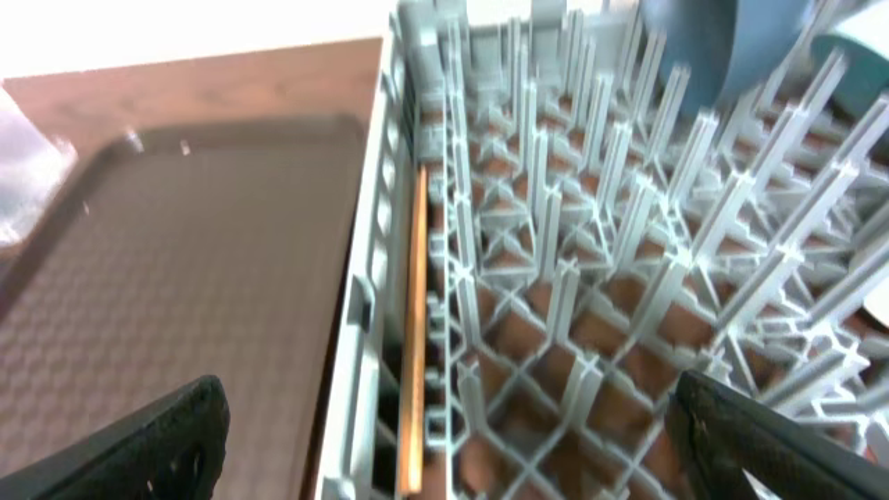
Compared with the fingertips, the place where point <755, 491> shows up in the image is lower.
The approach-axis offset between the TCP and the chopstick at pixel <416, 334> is 0.169 m.
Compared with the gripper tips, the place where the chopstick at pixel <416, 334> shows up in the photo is higher.
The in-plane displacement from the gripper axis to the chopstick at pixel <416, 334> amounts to 0.017 m to the left and 0.099 m down.
